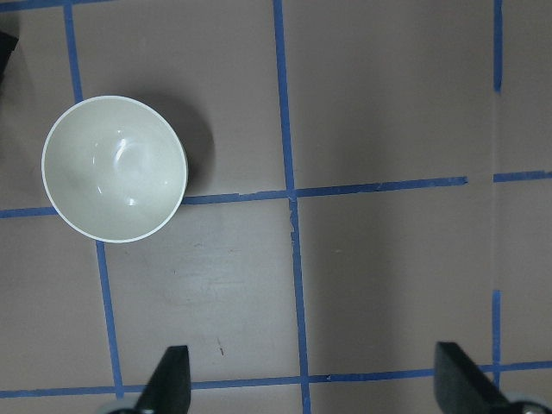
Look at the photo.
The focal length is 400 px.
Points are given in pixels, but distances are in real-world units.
measured distance the spot at (32, 90) to the spot at (246, 321) - 37.7 centimetres
depth to the spot at (132, 27) - 45.6 centimetres
measured depth of the spot at (270, 293) - 49.6 centimetres
distance between the spot at (270, 293) and the spot at (498, 345) - 29.0 centimetres
the spot at (513, 159) depth - 46.4 centimetres
the spot at (132, 27) to the spot at (105, 84) dist - 7.3 centimetres
